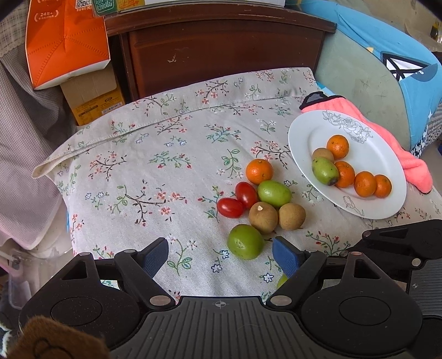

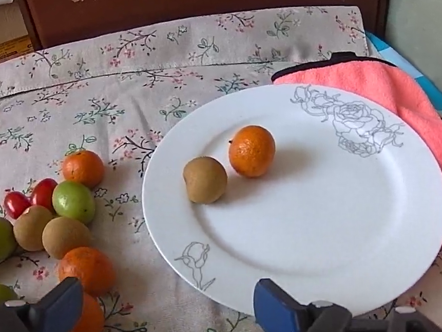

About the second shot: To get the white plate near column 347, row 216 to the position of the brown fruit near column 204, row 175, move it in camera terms 9 centimeters to the left, 3 centimeters up and 2 centimeters forward.
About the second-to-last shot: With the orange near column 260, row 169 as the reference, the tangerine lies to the right in the picture.
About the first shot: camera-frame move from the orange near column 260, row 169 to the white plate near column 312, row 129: 10 centimeters to the right, 7 centimeters up and 7 centimeters forward
